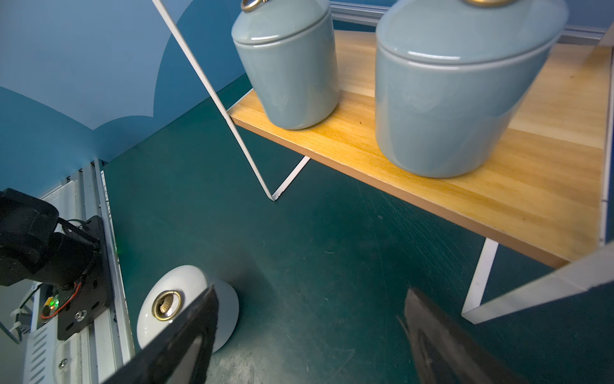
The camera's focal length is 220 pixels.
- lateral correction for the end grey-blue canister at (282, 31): Left
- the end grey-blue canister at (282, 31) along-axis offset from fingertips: 4 inches
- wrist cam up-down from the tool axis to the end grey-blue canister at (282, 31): Up 4 inches
